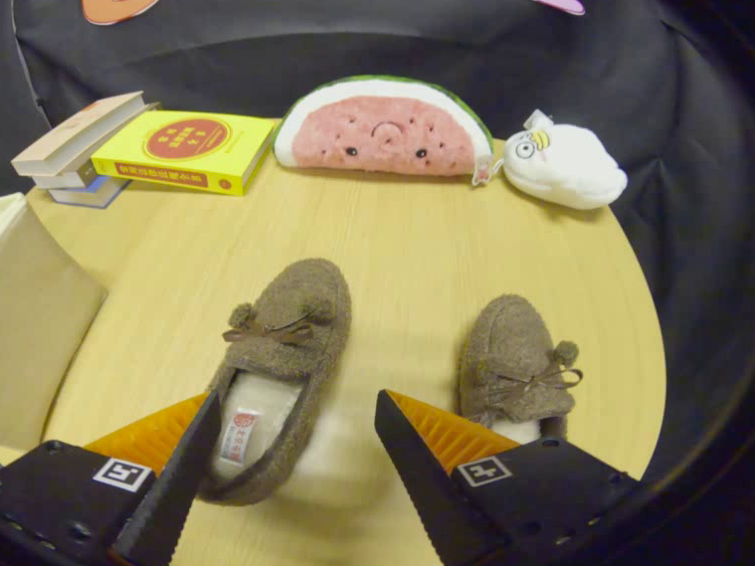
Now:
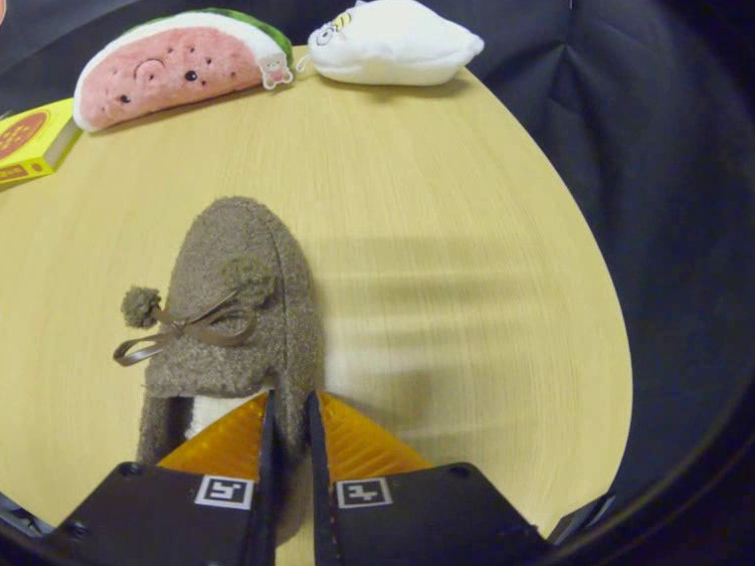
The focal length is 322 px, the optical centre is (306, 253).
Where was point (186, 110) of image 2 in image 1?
[393, 179]
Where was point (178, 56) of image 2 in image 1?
[418, 131]
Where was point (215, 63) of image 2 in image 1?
[445, 149]
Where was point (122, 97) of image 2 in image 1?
[350, 149]
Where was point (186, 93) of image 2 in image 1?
[409, 166]
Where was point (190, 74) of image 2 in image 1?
[422, 151]
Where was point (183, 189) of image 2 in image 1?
[434, 267]
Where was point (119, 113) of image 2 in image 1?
[336, 162]
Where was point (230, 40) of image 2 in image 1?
[461, 131]
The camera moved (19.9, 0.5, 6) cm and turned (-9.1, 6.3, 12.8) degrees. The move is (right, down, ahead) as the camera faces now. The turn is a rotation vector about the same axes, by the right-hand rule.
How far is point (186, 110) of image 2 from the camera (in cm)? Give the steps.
Match in image 1: (393, 179)
Lens distortion: too large to triangulate
Depth ≈ 34.9 cm
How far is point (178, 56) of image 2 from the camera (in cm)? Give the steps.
Match in image 1: (418, 131)
Lens distortion: too large to triangulate
Depth ≈ 27.5 cm
